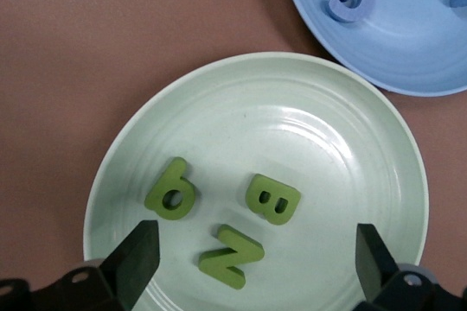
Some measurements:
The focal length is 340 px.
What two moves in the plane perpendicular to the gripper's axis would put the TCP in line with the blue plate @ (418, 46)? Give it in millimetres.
105 mm to the right; 102 mm up
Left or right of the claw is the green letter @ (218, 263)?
left
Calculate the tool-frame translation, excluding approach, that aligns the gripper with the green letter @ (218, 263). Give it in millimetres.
26 mm to the left; 29 mm down
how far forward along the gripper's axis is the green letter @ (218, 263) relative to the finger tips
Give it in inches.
~1.2 in
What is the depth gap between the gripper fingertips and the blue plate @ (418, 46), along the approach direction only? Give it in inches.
~2.9 in
